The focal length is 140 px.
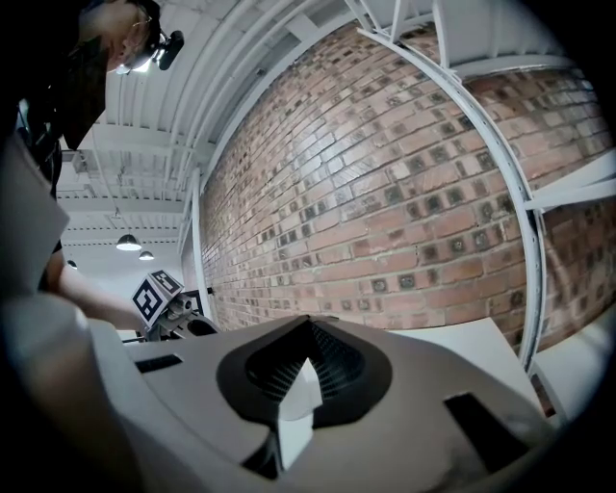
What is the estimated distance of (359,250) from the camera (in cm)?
44.6

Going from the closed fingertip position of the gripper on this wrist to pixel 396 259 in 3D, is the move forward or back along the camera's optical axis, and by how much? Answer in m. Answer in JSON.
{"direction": "forward", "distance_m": 0.270}

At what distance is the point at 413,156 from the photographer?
0.323 meters

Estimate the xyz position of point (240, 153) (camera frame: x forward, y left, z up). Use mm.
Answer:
(993, 554, 734)

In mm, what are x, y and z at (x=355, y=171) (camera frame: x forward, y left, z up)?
(439, -154, 241)

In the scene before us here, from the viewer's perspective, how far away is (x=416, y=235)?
13.39 inches

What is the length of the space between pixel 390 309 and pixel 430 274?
0.512ft

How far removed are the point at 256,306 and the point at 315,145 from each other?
95.2cm

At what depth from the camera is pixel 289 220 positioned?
645 mm

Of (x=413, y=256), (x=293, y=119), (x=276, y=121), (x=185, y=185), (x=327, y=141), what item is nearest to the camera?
(x=413, y=256)

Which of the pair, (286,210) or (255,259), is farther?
(255,259)

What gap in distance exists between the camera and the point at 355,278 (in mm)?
457

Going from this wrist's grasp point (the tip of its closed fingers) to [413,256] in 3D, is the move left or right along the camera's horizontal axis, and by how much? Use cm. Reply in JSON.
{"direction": "right", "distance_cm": 29.1}

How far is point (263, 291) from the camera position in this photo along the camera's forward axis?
0.809 m

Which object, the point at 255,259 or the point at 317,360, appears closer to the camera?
the point at 317,360

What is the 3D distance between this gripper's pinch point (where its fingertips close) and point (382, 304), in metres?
0.398

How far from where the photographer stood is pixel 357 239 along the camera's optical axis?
1.476ft

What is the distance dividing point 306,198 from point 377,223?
0.989 ft

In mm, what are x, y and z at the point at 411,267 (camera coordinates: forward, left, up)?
(350, -282, -62)

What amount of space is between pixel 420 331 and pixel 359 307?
0.201 m

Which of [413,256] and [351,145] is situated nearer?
[413,256]

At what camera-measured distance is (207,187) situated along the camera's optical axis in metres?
1.629

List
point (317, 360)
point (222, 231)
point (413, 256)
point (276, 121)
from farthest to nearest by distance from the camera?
point (222, 231)
point (276, 121)
point (413, 256)
point (317, 360)

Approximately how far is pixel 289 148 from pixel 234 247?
0.804 m

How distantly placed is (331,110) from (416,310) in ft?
2.586

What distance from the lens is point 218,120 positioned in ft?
4.455

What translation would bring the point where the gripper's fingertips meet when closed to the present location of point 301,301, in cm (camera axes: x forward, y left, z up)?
(50.8, 2.5, -19.8)
